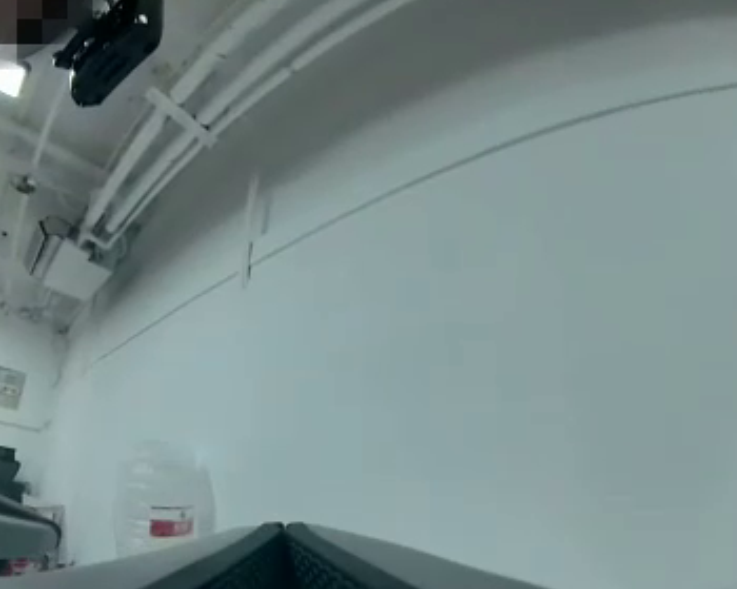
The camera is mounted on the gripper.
The distance from the camera to the spot at pixel x=41, y=468 is 7.5 feet.
Straight-line distance, the spot at pixel x=451, y=200 to the spot at pixel x=64, y=413: 12.8 feet.
Seen from the camera, the spot at pixel x=72, y=125 lies at a depth of 5.5 feet.
A straight line from the spot at pixel x=542, y=505 to the spot at pixel x=348, y=207 would be 3.2 feet long.
The depth of the spot at pixel x=348, y=207 is 3.6 feet.
The depth of the spot at pixel x=110, y=291 is 8.2 feet.
Going straight from the spot at pixel x=110, y=291 to the spot at pixel x=72, y=125 covers 5.2 feet.
